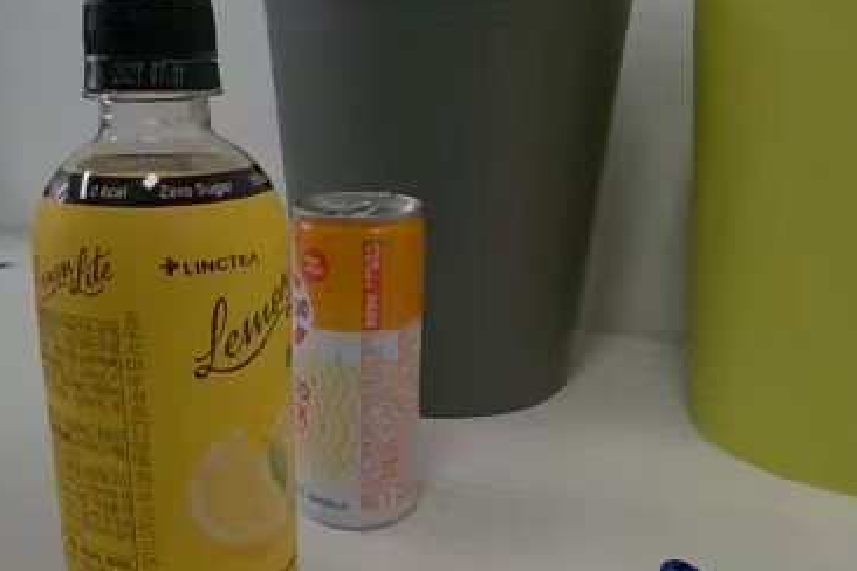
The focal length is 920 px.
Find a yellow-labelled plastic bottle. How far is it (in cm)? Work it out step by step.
Location: (183, 424)
Opposite edges: (47, 400), (288, 390)
Span in the image = √((288 - 47)² + (400 - 390)²) = 241 px
True span ≈ 5.9 cm
Depth = focal length · true span / span in the image = 920 · 5.9 / 241 = 22.5 cm
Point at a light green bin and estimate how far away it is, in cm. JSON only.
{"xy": [797, 216], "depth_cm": 38.9}
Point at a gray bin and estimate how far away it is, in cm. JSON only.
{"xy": [450, 169], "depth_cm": 44.3}
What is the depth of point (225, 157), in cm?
21.4
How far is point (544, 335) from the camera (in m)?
0.499
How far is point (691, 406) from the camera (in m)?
0.487
